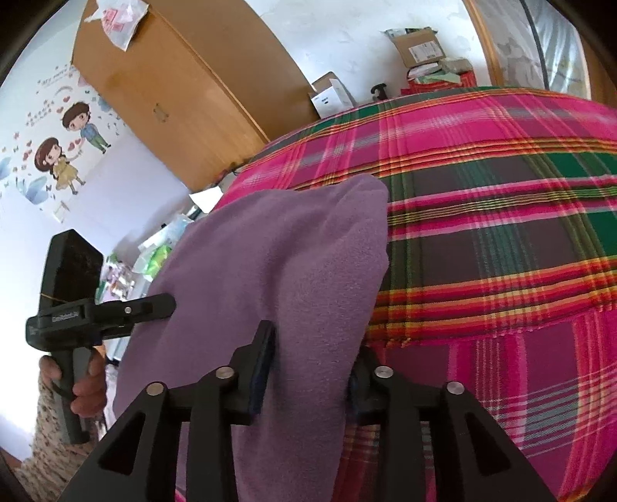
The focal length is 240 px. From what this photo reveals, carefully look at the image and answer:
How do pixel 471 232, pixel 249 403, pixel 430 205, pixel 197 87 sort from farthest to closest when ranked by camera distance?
pixel 197 87, pixel 430 205, pixel 471 232, pixel 249 403

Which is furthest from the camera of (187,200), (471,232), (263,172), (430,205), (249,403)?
(187,200)

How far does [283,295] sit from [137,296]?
0.931m

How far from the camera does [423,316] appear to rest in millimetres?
114

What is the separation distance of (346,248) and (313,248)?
2.0cm

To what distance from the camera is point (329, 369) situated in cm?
8.5

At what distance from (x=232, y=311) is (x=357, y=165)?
0.185 metres

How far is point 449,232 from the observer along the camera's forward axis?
0.430ft

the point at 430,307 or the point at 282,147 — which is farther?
the point at 282,147

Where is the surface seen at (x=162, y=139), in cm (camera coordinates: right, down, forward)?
(-78.9, -68.0, 99.1)

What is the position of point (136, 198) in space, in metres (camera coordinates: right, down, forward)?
(-1.020, -0.395, 1.114)

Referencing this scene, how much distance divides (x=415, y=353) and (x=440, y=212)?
95 mm

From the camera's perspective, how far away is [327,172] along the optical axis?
243mm

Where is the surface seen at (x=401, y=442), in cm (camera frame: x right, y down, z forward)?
(2.5, 4.7, 4.7)

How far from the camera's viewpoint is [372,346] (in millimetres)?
120

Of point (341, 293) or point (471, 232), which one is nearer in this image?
point (341, 293)

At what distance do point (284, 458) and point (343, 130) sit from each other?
1.164 ft

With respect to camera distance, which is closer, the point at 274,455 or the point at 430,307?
the point at 274,455

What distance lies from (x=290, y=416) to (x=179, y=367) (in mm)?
84

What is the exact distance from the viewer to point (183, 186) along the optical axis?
1.353 metres

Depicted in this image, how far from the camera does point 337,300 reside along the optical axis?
98mm

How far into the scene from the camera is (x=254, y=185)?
0.326 m

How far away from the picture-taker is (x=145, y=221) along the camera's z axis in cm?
117.9
